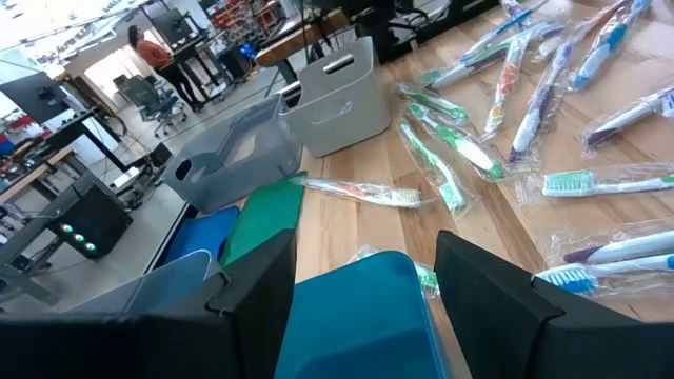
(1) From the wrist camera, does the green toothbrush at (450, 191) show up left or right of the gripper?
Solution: It's right for the green toothbrush at (450, 191).
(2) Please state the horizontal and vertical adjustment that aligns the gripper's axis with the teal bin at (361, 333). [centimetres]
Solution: Shift 0.5 cm right and 11.5 cm down.
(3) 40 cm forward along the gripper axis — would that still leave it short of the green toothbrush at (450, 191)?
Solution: No.
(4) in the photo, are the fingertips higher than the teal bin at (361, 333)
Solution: Yes.
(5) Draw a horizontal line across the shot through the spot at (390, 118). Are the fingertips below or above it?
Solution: In the shot, the fingertips are below the spot at (390, 118).
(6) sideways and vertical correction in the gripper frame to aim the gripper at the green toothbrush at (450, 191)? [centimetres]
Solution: You'd move 9.0 cm right and 4.9 cm down.
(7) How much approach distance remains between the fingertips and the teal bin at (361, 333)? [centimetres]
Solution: Around 9.0 cm forward.
